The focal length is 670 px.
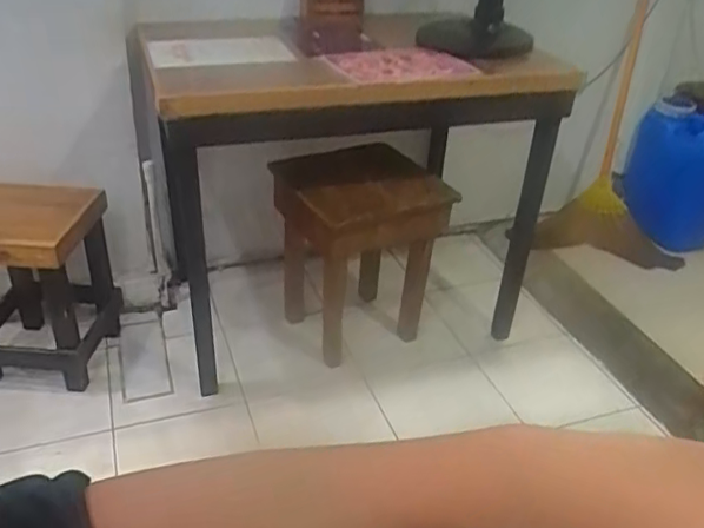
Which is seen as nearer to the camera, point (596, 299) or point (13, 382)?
point (13, 382)

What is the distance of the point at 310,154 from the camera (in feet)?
5.573

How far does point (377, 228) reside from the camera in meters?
1.525

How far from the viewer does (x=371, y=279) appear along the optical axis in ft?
6.420

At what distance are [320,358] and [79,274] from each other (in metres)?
0.650

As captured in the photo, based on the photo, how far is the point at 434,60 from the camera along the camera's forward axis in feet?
4.509

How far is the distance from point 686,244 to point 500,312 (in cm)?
83.2

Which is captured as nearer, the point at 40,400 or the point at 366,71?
the point at 366,71

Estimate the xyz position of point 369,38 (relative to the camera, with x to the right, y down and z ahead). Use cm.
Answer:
(4.1, -54.6, 162.4)

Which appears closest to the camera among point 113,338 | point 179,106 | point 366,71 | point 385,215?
point 179,106

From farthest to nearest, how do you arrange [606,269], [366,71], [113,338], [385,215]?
[606,269] → [113,338] → [385,215] → [366,71]

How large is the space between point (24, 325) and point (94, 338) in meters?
0.209

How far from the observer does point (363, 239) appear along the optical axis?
1471 millimetres

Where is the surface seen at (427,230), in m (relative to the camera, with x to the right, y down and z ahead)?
(0.180, -0.080, 1.592)

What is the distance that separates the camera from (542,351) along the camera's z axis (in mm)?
1721

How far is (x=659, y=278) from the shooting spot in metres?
2.033

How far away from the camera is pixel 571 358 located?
1.692 meters

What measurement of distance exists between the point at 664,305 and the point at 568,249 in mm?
335

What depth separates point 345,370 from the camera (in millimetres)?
1720

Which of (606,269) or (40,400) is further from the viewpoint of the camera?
(606,269)

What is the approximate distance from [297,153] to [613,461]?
1456 millimetres

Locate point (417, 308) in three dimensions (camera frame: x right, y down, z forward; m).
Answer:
(0.173, 0.117, 1.777)

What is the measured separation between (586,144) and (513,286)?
700 millimetres
